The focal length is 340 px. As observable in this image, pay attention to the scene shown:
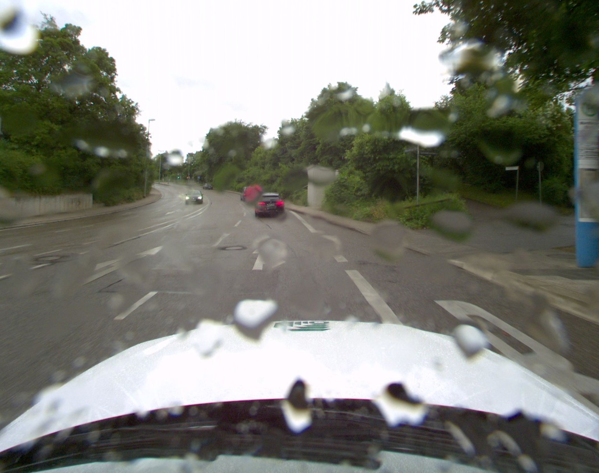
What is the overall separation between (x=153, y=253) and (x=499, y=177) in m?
27.8

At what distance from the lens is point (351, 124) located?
34475 millimetres

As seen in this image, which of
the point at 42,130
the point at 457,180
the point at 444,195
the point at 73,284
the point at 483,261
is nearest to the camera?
the point at 73,284

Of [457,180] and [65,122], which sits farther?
[457,180]

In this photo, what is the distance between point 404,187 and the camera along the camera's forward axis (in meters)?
18.5

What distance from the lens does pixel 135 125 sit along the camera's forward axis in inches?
1074

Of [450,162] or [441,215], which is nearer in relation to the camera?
[441,215]

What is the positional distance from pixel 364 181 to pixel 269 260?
12.8 metres

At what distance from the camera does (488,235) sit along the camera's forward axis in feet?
37.9

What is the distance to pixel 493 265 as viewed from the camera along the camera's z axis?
6.78 metres

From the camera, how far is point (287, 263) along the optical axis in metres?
7.73

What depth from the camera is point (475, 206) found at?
64.3ft

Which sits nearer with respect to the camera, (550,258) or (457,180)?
(550,258)

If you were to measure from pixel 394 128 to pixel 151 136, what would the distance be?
76.7 feet

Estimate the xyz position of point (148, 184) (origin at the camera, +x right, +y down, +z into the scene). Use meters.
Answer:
(-22.20, -7.60, 49.01)

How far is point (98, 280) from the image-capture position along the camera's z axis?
6346mm

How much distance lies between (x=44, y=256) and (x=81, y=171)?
20252mm

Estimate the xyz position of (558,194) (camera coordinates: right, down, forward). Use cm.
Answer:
(1734, -283, 2257)

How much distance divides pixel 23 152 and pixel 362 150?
20621mm

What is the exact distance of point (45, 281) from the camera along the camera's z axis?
20.2 feet

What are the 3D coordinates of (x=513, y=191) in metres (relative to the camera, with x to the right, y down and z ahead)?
(15.60, -3.31, 24.52)

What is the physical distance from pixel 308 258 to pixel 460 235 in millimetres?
6466

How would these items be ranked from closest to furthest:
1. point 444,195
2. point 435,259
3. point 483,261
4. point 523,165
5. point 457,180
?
point 483,261
point 435,259
point 444,195
point 523,165
point 457,180
